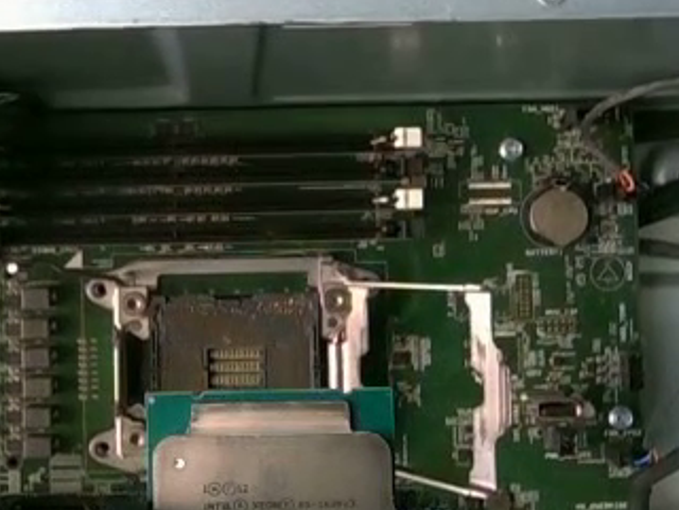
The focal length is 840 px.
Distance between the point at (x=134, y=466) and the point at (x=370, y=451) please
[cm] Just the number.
16.6

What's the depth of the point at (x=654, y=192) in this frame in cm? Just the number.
32.3

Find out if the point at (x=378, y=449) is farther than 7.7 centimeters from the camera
yep

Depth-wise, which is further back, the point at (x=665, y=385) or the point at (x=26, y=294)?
point at (x=665, y=385)

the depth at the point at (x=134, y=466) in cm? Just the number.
28.9

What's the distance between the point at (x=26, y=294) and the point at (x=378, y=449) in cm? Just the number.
17.6

